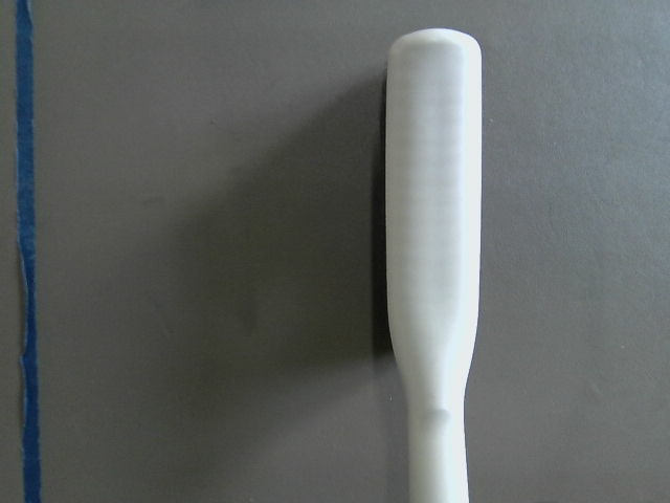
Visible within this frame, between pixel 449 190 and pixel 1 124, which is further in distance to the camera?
pixel 1 124

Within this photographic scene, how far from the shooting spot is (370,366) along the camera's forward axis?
0.869 feet

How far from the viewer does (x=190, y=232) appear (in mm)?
264

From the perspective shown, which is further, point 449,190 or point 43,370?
point 43,370

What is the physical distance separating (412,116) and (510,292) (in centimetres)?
11.7

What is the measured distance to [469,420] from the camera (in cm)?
26.5

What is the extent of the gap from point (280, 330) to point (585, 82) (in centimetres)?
20.9

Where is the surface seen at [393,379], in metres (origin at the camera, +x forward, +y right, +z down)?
(0.265, 0.031, 0.071)

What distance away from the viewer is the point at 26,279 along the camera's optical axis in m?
0.268

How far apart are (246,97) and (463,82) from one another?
11.7 centimetres

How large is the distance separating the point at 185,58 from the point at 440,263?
6.86 inches

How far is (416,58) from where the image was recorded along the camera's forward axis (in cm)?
19.7

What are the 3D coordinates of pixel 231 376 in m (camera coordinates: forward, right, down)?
(0.268, -0.058, 0.070)

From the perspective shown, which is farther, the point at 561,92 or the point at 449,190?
the point at 561,92

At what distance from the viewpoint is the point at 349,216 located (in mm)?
260

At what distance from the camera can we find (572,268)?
25.9 centimetres

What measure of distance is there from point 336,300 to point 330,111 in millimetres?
101

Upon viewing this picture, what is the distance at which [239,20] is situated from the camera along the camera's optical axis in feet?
0.842

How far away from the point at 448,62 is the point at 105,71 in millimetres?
183

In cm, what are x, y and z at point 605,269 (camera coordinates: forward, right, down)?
(25.8, 14.4, 1.1)

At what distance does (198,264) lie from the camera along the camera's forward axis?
265 mm
